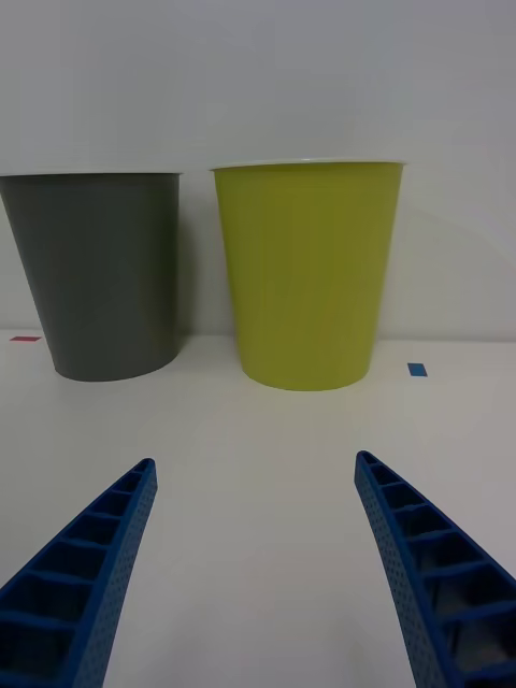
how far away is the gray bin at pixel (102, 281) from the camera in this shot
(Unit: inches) About 17.6 inches.
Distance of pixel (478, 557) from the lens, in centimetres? Around 10.1 centimetres.
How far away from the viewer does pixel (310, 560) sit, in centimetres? Approximately 25.3 centimetres.
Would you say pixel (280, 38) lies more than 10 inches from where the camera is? Yes.
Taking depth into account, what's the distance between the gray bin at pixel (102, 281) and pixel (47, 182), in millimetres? My estimate is 106 millimetres.
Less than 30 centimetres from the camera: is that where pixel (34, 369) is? No.
